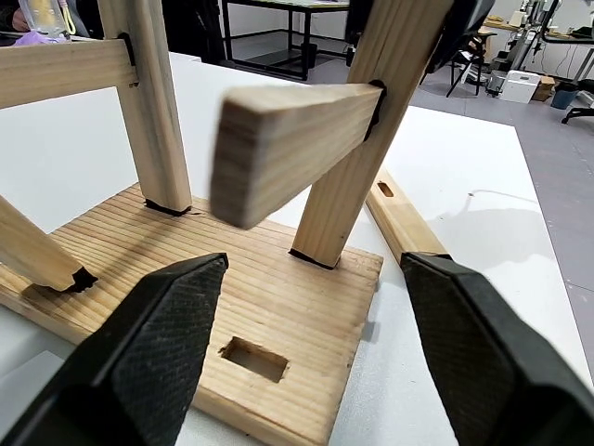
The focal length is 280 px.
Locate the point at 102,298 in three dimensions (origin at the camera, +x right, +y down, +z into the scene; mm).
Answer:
(-121, 34, 168)

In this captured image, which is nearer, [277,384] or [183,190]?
[277,384]

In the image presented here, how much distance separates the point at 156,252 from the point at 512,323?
0.204m

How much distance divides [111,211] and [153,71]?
0.114 meters

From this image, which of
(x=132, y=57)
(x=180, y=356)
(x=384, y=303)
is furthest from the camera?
(x=384, y=303)

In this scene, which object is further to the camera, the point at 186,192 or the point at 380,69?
the point at 186,192

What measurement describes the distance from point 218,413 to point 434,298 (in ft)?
0.422

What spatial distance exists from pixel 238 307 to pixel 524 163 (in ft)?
1.579

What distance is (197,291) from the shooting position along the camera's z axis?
0.251ft

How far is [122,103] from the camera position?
19.0 centimetres

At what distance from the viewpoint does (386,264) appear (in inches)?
9.85

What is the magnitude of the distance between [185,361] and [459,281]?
0.228 ft

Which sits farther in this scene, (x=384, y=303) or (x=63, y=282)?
(x=384, y=303)

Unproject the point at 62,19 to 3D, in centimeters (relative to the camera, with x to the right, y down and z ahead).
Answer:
(-55.6, -50.7, 62.6)

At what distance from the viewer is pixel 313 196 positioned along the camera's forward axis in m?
0.192

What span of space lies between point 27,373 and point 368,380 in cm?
19.4

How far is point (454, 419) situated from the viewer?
66 mm

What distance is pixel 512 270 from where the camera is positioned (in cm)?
26.2

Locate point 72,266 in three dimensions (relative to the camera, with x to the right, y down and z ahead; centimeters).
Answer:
(-13.5, 1.4, 16.3)

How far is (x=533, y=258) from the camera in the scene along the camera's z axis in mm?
277

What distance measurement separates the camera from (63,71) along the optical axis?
5.13 inches

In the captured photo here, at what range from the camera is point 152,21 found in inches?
6.40

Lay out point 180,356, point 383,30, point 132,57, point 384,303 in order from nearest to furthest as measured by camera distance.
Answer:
point 180,356 → point 383,30 → point 132,57 → point 384,303
